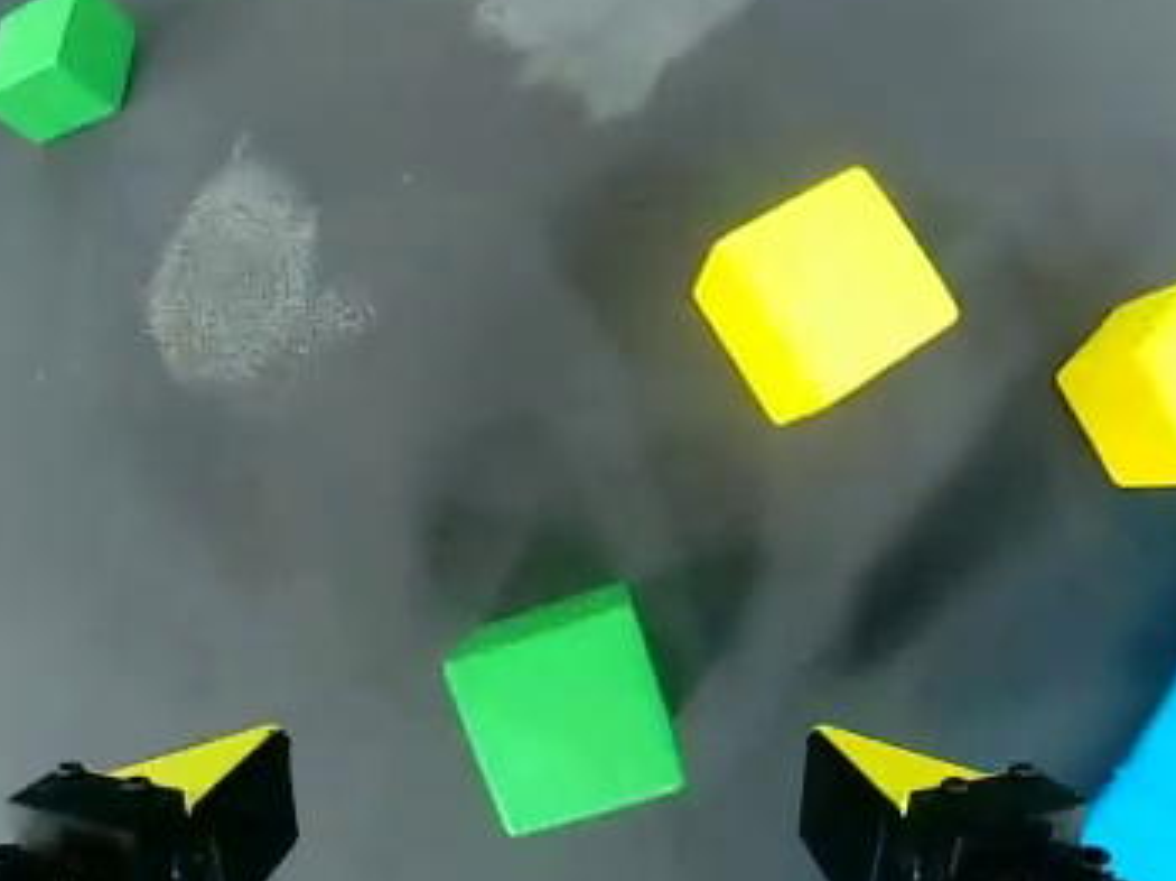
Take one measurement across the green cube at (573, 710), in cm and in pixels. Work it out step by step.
Actual size ≈ 2.8 cm
Endpoints: (470, 743), (656, 684)
Size in the image = sqrt((656 - 470)^2 + (743 - 684)^2) = 195 px
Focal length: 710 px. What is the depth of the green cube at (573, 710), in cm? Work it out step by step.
Distance from the camera = focal length * actual size / size in the image = 710 * 2.8 / 195 = 10.2 cm
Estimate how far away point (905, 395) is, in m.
0.123
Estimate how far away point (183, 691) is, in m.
0.132
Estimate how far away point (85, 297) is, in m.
0.135
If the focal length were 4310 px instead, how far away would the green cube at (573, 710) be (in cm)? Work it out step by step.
Distance from the camera = focal length * actual size / size in the image = 4310 * 2.8 / 195 = 61.9 cm
